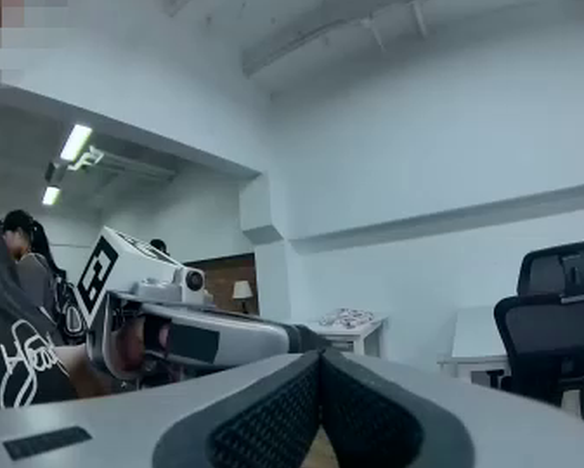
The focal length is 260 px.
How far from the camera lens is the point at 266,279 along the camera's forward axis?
2521 millimetres

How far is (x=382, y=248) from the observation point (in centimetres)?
200.3

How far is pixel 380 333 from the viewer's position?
196.6 cm

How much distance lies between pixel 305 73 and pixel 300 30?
497 mm

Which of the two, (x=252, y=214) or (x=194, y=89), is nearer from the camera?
(x=194, y=89)

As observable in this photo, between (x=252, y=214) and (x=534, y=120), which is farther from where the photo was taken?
(x=252, y=214)

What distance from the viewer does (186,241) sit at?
350.4 cm

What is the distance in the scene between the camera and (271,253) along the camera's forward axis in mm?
2497

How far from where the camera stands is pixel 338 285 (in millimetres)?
2222

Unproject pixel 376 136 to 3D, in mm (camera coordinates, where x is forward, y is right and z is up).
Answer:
(1934, 670, 787)

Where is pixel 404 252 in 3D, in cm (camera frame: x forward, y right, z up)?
(189.3, 86.2, -14.7)

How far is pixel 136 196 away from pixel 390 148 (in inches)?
180.47

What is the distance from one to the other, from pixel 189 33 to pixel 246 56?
637 millimetres

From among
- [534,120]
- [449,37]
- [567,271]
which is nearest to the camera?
[567,271]

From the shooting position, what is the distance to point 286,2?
1.698 m

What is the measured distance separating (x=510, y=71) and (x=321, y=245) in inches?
82.13

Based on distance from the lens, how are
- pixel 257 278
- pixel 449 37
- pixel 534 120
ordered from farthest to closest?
pixel 257 278, pixel 449 37, pixel 534 120

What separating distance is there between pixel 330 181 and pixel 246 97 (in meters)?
1.135

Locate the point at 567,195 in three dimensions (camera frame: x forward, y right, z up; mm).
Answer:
(1164, 1800, 239)

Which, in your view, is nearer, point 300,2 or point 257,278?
point 300,2

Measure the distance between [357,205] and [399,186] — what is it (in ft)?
1.195

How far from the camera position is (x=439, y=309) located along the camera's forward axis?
171.3 centimetres

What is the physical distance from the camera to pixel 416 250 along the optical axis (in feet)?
6.021
